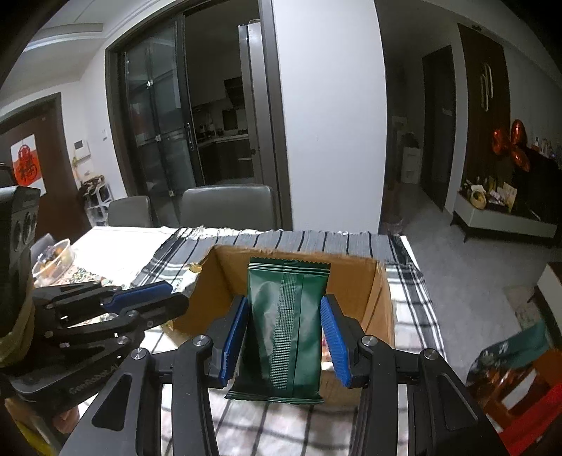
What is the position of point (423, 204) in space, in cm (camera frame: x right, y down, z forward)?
(176.6, -47.7, 232.3)

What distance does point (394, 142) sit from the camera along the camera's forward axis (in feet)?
9.028

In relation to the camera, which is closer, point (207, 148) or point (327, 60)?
point (327, 60)

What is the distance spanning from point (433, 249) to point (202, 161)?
3.274m

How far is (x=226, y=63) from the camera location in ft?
8.205

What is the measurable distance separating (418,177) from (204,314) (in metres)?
3.529

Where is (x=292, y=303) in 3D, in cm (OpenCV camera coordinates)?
(0.5, 3.4, 11.7)

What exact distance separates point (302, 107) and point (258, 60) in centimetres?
48.4

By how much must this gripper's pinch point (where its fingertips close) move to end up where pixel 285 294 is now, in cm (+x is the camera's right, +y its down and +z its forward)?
(0.0, -0.7, -0.9)

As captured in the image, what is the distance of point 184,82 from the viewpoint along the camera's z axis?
1102mm

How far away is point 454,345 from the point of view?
856 mm

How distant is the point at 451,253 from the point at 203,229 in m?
1.952

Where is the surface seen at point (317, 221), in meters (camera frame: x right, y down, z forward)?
(0.223, -0.137, 1.453)

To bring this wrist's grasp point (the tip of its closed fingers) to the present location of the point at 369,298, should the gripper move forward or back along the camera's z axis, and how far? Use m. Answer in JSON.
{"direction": "forward", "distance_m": 0.146}

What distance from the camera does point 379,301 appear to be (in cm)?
22.6

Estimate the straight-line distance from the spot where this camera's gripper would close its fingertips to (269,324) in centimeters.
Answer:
2.2

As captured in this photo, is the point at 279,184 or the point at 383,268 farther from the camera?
the point at 279,184

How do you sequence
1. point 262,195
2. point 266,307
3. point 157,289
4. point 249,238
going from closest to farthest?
point 266,307
point 157,289
point 249,238
point 262,195

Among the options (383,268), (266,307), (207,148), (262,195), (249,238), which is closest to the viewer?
(266,307)

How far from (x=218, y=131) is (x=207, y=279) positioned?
3.858 meters

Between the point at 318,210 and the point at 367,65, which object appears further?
the point at 318,210

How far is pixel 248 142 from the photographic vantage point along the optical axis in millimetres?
3077

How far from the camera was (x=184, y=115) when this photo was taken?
1.255 metres

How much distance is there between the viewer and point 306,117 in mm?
1079

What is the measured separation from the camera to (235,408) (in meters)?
0.232

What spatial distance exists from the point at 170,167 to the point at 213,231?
1.295m

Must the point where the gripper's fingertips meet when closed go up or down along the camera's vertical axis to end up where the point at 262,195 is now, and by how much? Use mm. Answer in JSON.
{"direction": "up", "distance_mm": 179}
